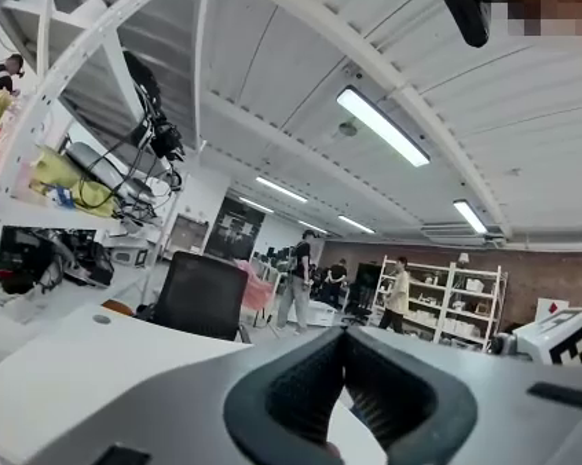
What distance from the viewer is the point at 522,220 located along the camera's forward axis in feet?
7.494

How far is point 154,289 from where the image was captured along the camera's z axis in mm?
2030

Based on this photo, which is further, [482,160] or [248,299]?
[248,299]

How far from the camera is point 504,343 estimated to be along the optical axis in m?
0.112

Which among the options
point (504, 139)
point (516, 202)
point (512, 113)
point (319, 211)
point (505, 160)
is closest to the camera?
point (512, 113)

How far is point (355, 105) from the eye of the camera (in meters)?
1.548

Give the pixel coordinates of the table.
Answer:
(87,358)

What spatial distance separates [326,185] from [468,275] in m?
3.619

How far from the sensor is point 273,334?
2979mm

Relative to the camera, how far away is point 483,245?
3225 millimetres

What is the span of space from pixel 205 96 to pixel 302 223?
357.3 cm

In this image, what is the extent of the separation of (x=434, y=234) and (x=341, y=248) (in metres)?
2.823

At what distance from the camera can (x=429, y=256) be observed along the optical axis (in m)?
4.202

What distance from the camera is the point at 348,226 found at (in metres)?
5.360

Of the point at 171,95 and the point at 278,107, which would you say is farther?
the point at 278,107

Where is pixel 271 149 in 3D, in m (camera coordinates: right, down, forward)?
(-0.387, -1.513, 3.686)

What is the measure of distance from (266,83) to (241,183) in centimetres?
315.5

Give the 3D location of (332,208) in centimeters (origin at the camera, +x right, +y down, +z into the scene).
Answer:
(102.9, -61.2, 513.9)
